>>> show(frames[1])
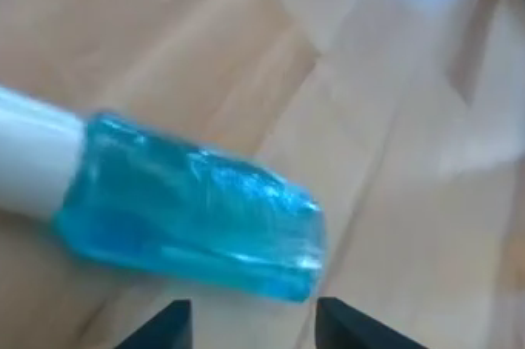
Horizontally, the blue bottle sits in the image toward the left.
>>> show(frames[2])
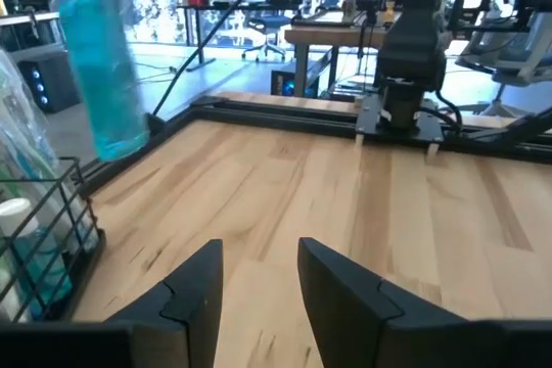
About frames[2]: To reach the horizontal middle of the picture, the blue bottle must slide right.
